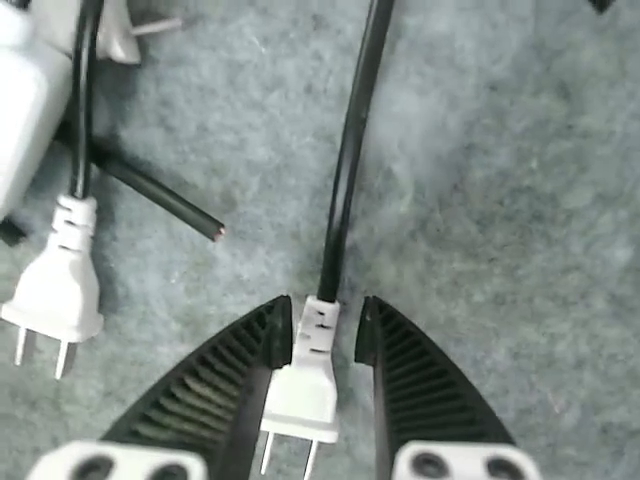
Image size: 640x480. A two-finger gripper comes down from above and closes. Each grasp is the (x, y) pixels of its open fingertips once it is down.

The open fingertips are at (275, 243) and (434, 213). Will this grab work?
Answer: No

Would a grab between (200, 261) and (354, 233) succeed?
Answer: No

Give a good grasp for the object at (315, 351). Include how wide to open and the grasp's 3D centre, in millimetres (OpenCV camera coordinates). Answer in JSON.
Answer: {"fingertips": [[231, 391], [378, 370]], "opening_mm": 44, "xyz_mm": [-7, 41, 131]}

